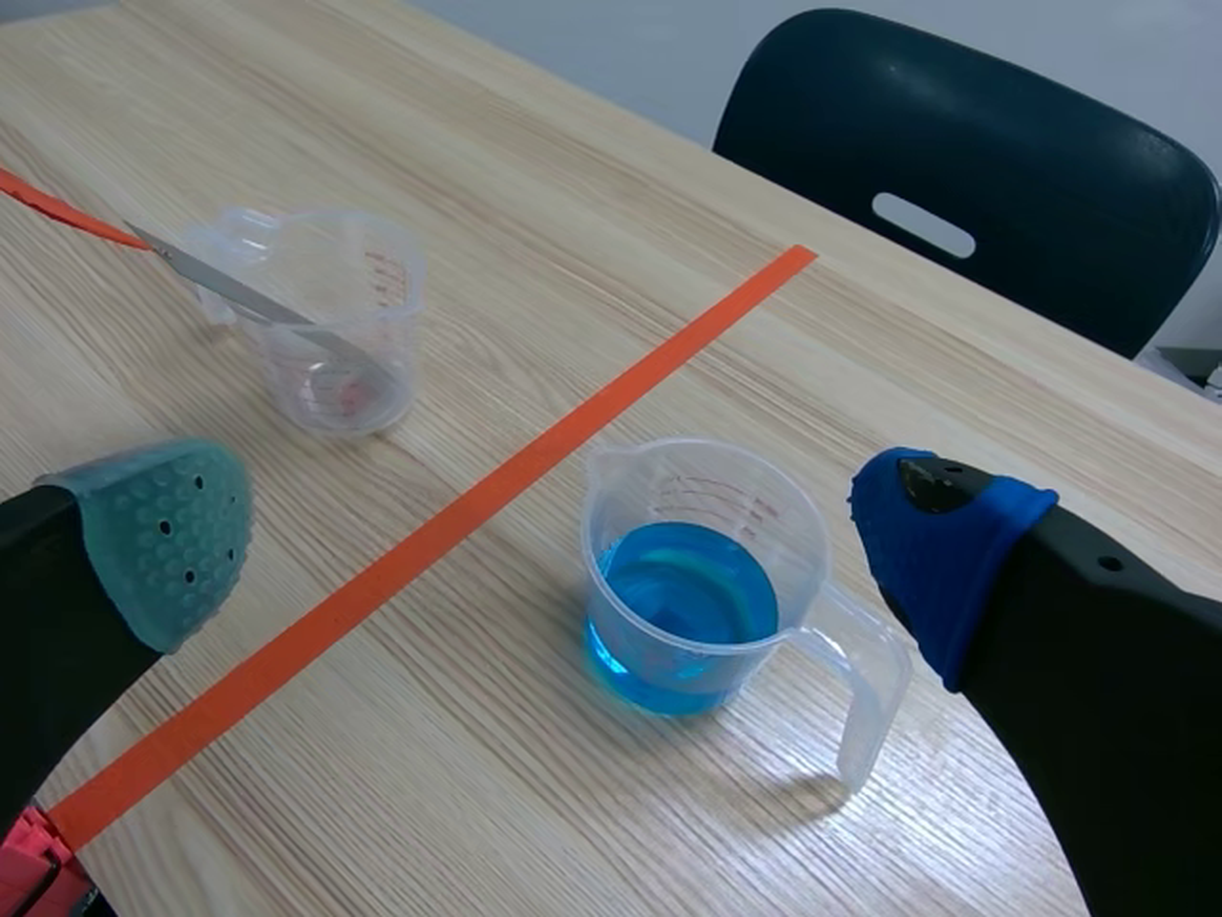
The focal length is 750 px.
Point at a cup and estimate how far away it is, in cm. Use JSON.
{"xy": [707, 549], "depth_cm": 33.5}
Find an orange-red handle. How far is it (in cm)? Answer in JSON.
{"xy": [20, 190], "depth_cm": 24.1}
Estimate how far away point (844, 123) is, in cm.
71.9
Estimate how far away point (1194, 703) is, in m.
0.065
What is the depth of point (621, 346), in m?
0.469
